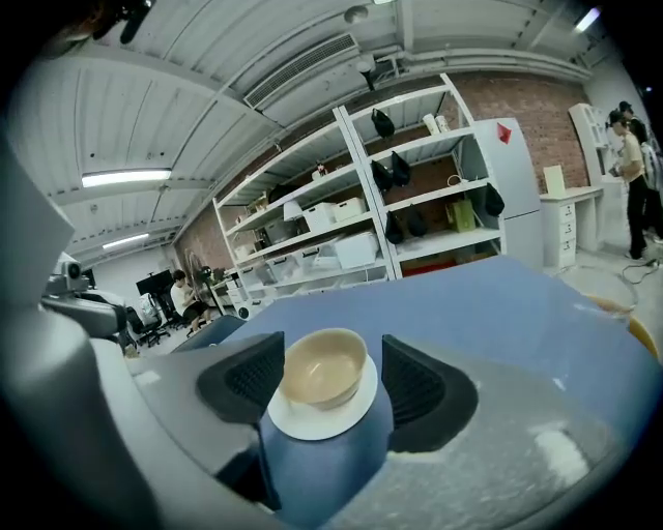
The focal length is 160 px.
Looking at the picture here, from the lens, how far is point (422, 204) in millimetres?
1535

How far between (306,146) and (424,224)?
1267 mm

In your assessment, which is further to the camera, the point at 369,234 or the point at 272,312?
the point at 369,234

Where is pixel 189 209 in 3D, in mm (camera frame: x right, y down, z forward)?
(-3763, -1281, 3175)

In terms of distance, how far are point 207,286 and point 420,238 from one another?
271.5cm

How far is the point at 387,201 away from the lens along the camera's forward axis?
1.704 m

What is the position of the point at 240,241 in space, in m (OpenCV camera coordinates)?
(-1.720, -0.312, 2.704)

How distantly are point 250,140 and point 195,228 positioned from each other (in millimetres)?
2791

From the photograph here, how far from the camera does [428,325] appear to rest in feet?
0.748

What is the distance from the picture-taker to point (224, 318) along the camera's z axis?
0.472 m

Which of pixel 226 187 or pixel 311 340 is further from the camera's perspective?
pixel 226 187

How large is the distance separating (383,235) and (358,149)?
2.379ft

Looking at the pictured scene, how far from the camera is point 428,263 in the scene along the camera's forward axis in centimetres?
162.3

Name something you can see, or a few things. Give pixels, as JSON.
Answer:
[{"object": "bowl", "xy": [324, 367]}]

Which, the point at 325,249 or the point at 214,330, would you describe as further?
the point at 325,249

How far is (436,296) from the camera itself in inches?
11.42

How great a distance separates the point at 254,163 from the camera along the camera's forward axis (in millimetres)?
2181

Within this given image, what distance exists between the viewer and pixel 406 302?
1.030ft
